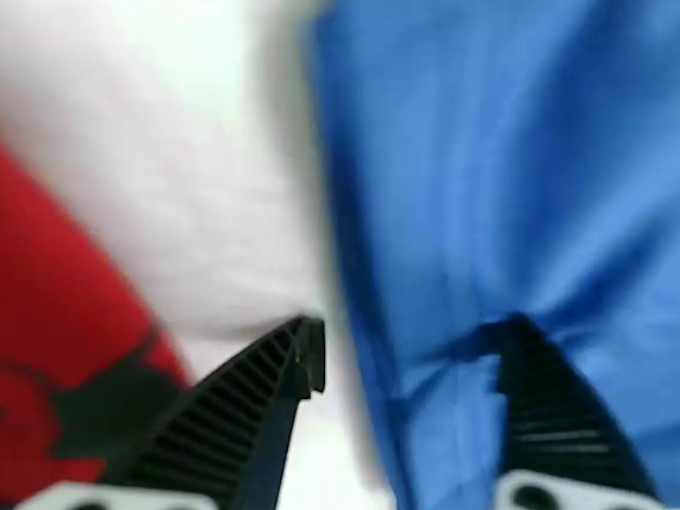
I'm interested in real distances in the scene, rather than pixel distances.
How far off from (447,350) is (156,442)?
0.074m

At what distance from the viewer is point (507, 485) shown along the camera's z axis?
7.7 cm

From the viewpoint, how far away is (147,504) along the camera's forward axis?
0.240 ft

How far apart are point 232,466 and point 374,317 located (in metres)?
0.052

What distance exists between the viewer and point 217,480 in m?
0.082

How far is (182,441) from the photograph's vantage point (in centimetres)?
8.7

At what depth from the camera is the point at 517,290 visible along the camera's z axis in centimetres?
12.6

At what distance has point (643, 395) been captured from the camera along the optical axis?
154 mm

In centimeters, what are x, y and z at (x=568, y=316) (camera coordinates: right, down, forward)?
(5.7, 1.5, 13.4)

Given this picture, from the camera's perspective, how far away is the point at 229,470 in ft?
0.279

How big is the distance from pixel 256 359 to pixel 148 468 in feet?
0.102

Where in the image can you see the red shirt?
(47, 325)

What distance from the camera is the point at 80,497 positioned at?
7.4 cm

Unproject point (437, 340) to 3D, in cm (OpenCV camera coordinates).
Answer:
(2.4, 2.1, 13.3)

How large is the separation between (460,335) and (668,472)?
95 mm
